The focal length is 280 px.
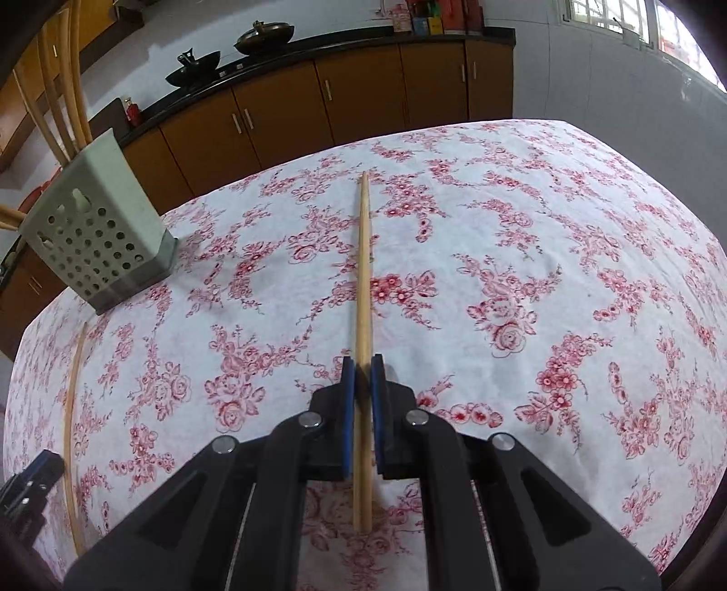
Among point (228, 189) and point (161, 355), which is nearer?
point (161, 355)

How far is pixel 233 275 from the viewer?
0.190m

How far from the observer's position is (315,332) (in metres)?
0.149

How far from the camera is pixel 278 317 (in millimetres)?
159

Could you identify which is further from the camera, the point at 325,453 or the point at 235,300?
the point at 235,300

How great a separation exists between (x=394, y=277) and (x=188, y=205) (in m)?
0.281

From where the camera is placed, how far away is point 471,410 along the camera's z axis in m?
0.109

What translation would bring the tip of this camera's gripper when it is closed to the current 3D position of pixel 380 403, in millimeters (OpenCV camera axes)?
(4, -4, -48)

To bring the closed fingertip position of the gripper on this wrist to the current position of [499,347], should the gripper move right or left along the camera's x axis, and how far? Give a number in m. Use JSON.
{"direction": "right", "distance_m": 0.067}

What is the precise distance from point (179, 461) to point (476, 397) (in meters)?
0.158

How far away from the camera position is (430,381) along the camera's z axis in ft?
0.398

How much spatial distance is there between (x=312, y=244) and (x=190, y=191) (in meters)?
1.326

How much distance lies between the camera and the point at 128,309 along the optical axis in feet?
0.632

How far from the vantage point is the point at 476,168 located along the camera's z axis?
0.234 m

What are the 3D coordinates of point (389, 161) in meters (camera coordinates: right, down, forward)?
(0.027, -0.139, 0.262)

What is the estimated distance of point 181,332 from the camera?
6.46 inches

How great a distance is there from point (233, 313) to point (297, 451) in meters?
0.129

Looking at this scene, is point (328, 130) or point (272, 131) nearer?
point (272, 131)

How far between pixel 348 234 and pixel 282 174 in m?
0.147

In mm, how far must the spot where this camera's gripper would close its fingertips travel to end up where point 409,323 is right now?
35

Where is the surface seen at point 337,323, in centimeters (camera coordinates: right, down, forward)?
(-1.3, 1.4, 15.0)

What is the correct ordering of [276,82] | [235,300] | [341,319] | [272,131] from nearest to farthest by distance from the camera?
[341,319], [235,300], [276,82], [272,131]

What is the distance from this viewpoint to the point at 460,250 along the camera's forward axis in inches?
6.64

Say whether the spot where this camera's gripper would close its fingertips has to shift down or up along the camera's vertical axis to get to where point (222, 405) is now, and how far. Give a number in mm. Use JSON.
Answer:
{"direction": "down", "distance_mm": 22}

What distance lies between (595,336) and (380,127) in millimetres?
1410

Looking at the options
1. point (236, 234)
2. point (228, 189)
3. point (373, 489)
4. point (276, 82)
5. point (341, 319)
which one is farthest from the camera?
point (276, 82)

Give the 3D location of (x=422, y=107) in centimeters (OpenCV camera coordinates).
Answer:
(31.0, -97.8, 118.0)
